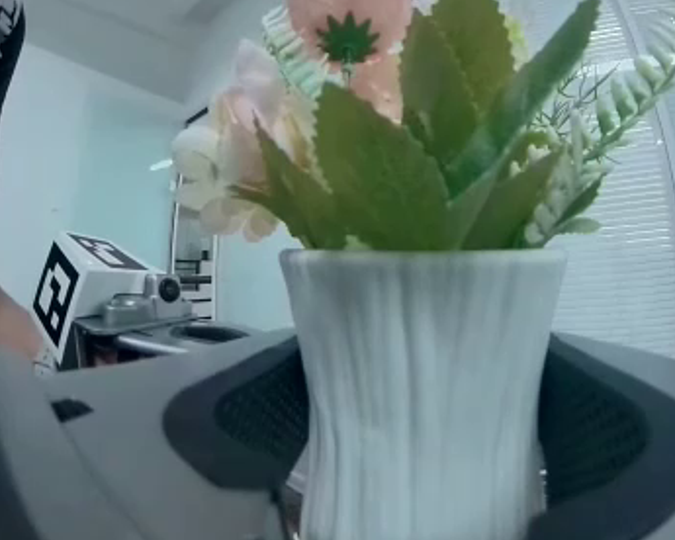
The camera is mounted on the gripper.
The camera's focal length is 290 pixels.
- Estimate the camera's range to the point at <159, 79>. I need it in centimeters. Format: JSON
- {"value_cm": 225.0}
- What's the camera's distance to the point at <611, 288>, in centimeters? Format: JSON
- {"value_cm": 61.4}
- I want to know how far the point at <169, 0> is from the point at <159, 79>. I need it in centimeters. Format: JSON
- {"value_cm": 77.4}
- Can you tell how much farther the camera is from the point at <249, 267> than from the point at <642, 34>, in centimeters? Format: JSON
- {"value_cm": 127.4}
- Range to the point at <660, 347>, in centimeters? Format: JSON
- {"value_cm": 52.7}
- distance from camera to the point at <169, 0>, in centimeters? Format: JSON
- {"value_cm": 198.9}
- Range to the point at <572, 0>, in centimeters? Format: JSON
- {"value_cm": 52.3}
